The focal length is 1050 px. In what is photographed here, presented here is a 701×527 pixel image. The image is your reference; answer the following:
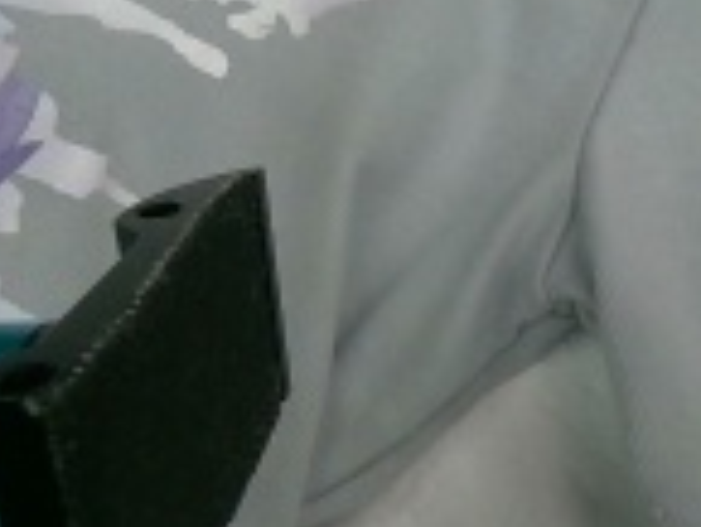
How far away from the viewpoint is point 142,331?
84 mm

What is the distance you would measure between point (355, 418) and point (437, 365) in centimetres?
1.4

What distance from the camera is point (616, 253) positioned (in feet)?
0.508

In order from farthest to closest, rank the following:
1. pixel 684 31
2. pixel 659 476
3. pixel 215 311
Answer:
pixel 684 31
pixel 659 476
pixel 215 311

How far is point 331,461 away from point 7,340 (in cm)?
6.7

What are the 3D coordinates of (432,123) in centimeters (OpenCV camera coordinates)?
(1.4, -2.3, 16.9)

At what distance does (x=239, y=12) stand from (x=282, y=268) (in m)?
0.050

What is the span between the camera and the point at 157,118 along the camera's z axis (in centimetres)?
17.8

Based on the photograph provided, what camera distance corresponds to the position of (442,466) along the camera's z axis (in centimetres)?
14.8

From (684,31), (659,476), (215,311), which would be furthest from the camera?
(684,31)

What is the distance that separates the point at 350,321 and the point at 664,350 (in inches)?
1.82

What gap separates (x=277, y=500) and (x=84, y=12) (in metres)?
0.093

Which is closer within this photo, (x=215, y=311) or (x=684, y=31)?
(x=215, y=311)

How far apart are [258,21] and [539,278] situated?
6.7cm

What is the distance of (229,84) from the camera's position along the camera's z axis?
17.9cm

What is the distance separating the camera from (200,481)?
0.092 m

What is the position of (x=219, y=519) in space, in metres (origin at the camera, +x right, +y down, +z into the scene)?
(-0.011, 0.022, 0.095)

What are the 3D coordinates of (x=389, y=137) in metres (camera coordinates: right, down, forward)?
(0.007, -0.020, 0.169)

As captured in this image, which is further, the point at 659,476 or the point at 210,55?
the point at 210,55

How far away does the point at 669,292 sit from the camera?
151mm

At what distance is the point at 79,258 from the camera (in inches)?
6.67

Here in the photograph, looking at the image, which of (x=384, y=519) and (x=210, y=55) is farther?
(x=210, y=55)

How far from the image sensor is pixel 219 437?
0.096m
